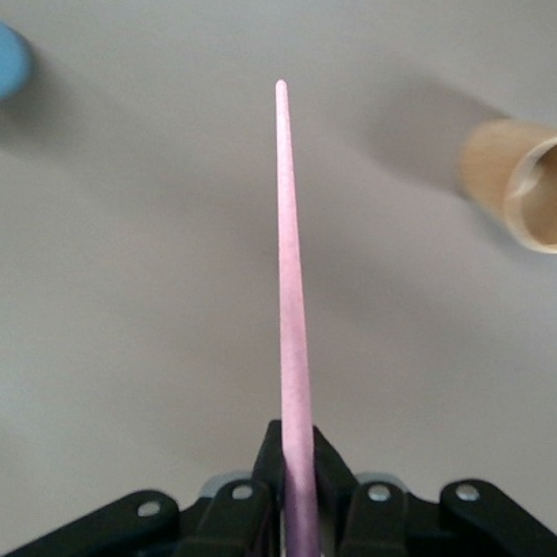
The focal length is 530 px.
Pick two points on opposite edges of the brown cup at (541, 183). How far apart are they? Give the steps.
Physical size ≈ 8.4 cm
Endpoints: (528, 247), (553, 128)
Size in the image = √((553 − 528)² + (247 − 128)²) = 122 px
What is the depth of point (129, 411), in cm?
53.4
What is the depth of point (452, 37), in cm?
43.5
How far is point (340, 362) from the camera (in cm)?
53.2
